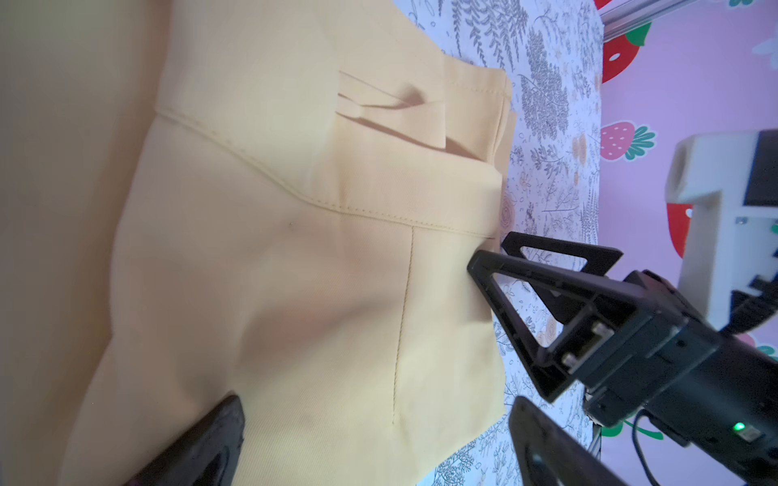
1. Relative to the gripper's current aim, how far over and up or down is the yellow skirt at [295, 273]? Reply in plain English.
The offset is 3.2cm to the left and 3.3cm up.
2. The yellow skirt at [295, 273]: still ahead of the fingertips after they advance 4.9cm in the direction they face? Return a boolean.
False
